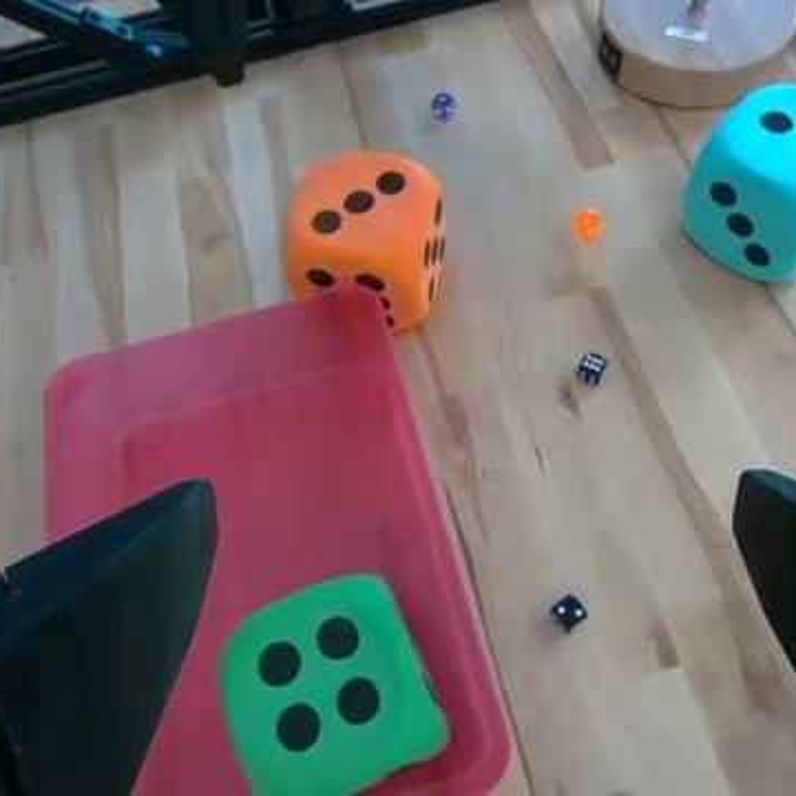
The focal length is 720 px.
Is the hand placed to the left of the orange die at pixel (368, 224)? Answer yes or no.
Answer:
No
The orange die at pixel (368, 224) doesn't move. Which way, right or left, does the teal die at pixel (794, 151) need to travel in the image to reach it?
Answer:
Left
Should the pink bin at pixel (255, 401) be moved right in order to line up with the stationary gripper? Answer yes or no.
Answer:
Yes
Does sliding the pink bin at pixel (255, 401) across to the green die at pixel (332, 710) bring it closer to the camera or take it farther from the camera?
Answer:
Closer
Which direction should the gripper move sideways to give the green die at pixel (332, 710) a wide berth?
Answer:
Right
Is a 60 cm forward movement of the gripper going to undershoot the teal die at pixel (794, 151) with the fingertips? Answer yes or no.
Answer:
No
If the gripper moves 20 cm forward, will its fingertips undershoot the orange die at pixel (368, 224)? Answer yes or no.
Answer:
Yes
